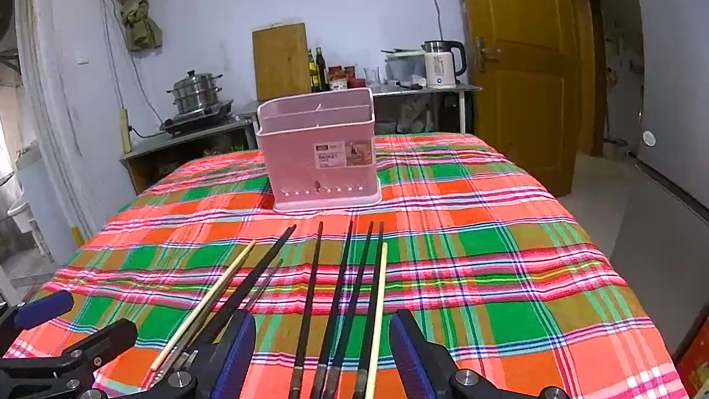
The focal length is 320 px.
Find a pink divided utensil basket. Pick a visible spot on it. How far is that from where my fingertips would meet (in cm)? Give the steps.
Where the fingertips would meet: pixel (322, 325), depth: about 12.9 cm
Pink divided utensil basket: pixel (315, 139), depth: about 36.7 cm
Forward = object depth - fingertip depth = 36.7 - 12.9 = 23.8 cm
Right of the fingertips: about -0.7 cm
Down from the fingertips: about -15.4 cm
Total distance = sqrt(forward^2 + right^2 + down^2) = sqrt(23.8^2 + (-0.7)^2 + (-15.4)^2) = 28.4 cm
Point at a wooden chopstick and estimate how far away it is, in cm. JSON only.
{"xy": [332, 383], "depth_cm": 19.3}
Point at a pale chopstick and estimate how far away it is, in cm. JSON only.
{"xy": [383, 267], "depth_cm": 28.4}
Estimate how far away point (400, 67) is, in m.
1.461
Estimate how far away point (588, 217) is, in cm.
142.8
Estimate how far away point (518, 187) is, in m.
0.365
